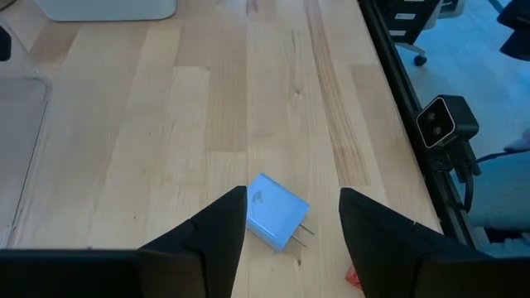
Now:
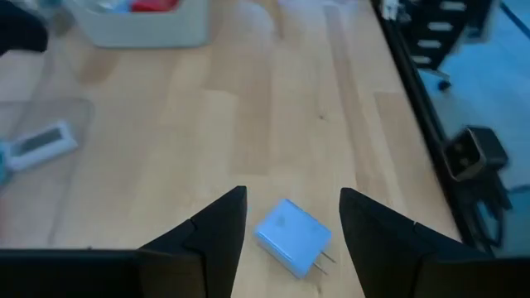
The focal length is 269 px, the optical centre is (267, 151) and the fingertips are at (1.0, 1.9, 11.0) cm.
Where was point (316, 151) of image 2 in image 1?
[293, 126]
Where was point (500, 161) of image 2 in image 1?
[471, 128]
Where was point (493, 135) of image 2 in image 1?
[464, 103]
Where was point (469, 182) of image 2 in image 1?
[441, 150]
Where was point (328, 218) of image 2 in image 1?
[306, 191]
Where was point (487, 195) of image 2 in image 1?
[457, 161]
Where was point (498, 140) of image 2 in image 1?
[469, 108]
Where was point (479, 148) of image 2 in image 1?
[451, 117]
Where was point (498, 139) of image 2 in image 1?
[469, 107]
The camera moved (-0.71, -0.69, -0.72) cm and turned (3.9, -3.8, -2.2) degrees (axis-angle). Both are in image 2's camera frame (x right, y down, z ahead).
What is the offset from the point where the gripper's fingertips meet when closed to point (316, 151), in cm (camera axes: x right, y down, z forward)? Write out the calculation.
Match in image 1: (293, 126)
Lens distortion: small
Corrected for the turn = (293, 126) rotated by (-3.9, 3.8, 2.2) degrees = (312, 146)
Parallax in y = 146 − 151 = -5 px, too small to triangulate
Depth ≈ 31.6 cm
Right of the camera = (x − centre x) × depth / focal length = (316 − 267) × 31.6 / 269 = 5.8 cm
Down from the camera = (y − centre y) × depth / focal length = (151 − 151) × 31.6 / 269 = 0.0 cm
Offset = (right, down, depth) − fingertips = (5.8, 0.0, 31.6) − (1.0, 1.9, 11.0) = (4.8, -1.9, 20.6) cm
If I closed now, would that point be between the fingertips? no
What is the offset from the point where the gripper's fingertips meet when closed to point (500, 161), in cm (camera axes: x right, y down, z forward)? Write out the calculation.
Match in image 1: (471, 128)
Lens distortion: small
Corrected for the turn = (471, 128) rotated by (-3.9, 3.8, 2.2) degrees = (500, 154)
Parallax in y = 154 − 161 = -7 px, too small to triangulate
Depth ≈ 24.9 cm
Right of the camera ≈ 21.9 cm
Down from the camera ≈ 0.9 cm
Offset = (right, down, depth) − fingertips = (21.9, 0.9, 24.9) − (1.0, 1.9, 11.0) = (20.9, -1.0, 13.9) cm
If I closed now, would that point be between the fingertips? no
